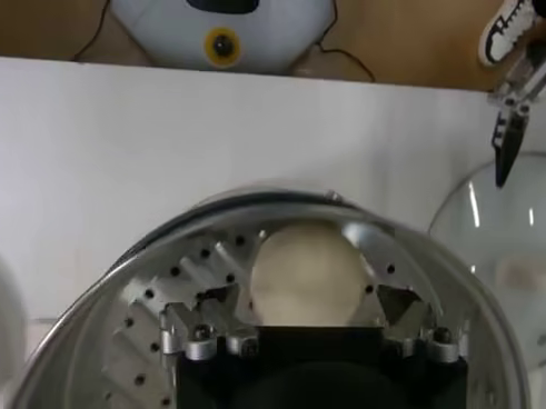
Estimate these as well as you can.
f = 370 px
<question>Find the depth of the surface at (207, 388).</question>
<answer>Around 13.0 cm.</answer>
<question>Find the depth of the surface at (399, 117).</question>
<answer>Around 40.7 cm.</answer>
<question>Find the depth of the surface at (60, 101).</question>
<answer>Around 35.8 cm.</answer>
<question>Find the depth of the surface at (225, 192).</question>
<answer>Around 38.9 cm.</answer>
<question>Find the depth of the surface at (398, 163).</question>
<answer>Around 41.3 cm.</answer>
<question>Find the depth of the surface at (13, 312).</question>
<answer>Around 37.4 cm.</answer>
